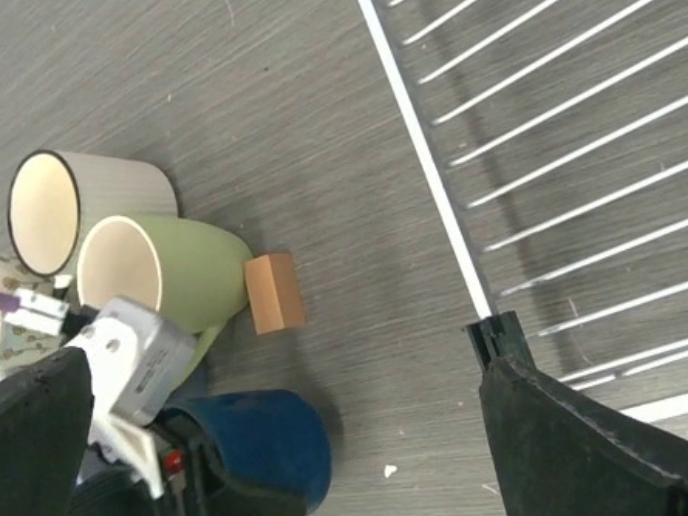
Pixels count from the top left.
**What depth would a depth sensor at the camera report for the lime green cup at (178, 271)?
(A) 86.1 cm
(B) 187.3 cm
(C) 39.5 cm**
(C)

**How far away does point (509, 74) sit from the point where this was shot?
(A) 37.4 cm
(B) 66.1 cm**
(A)

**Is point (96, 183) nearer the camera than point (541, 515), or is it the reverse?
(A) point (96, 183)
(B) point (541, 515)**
(B)

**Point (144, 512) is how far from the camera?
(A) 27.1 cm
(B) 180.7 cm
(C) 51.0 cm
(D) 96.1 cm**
(A)

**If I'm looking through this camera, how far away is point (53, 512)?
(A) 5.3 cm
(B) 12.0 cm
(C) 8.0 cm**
(B)

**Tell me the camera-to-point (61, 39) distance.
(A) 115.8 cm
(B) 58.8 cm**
(B)

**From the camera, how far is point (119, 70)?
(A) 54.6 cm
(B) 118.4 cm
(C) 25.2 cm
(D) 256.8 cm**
(A)

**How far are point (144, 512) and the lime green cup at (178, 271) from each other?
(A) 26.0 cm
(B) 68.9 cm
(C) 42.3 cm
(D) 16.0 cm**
(D)

